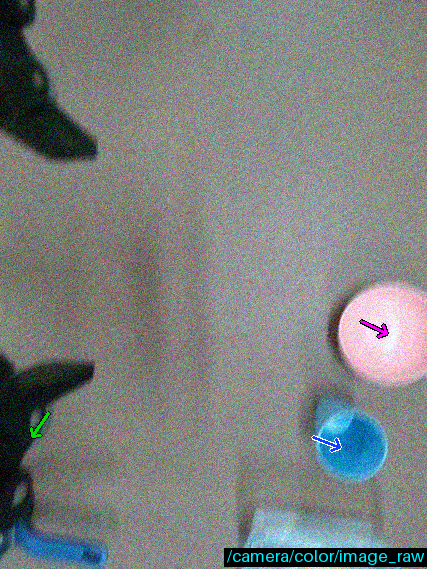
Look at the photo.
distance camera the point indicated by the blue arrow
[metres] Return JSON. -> {"answer_m": 0.483}
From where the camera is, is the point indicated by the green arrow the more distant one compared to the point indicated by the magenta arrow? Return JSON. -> {"answer": false}
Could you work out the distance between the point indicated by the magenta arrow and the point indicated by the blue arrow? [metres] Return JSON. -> {"answer_m": 0.177}
